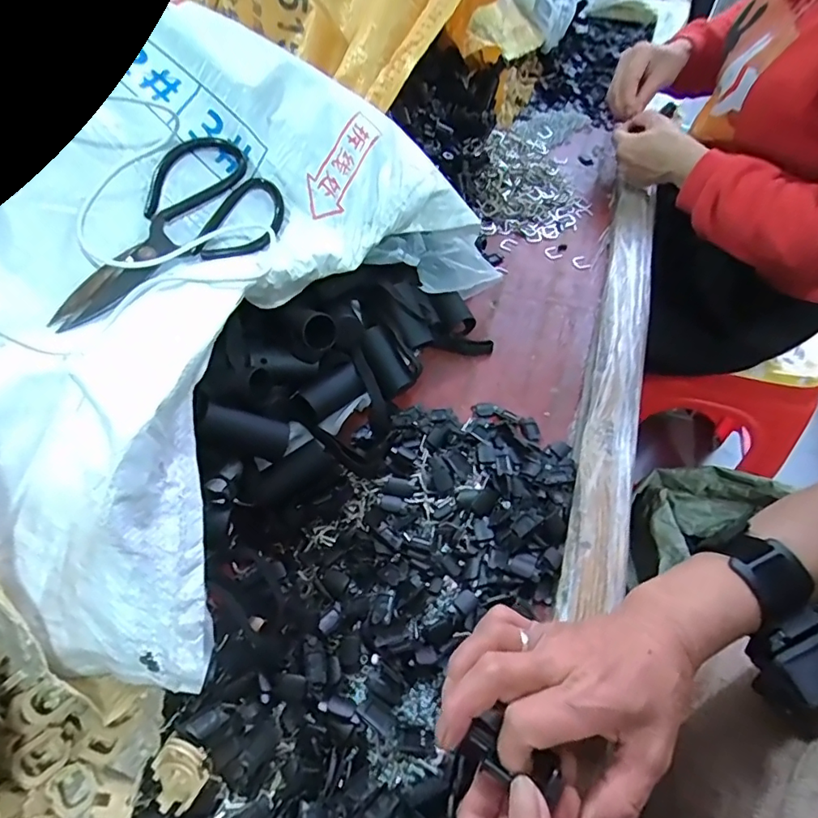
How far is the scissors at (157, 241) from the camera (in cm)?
41.9
